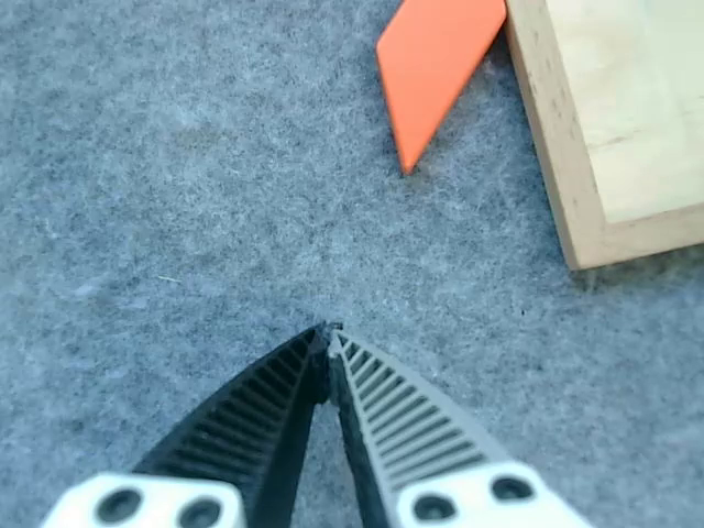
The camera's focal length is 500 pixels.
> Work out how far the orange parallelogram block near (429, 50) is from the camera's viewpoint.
I'd say 12.6 centimeters.
